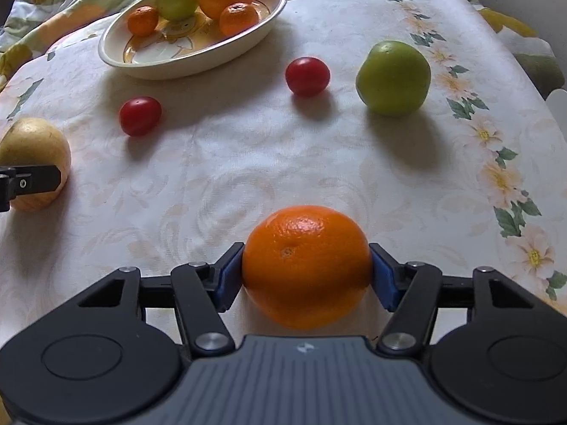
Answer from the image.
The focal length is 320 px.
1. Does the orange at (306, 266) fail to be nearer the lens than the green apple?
no
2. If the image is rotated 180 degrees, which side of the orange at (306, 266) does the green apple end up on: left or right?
left
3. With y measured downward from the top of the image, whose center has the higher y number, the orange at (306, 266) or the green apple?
the orange
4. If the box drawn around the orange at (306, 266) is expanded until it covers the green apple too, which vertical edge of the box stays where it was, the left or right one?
left
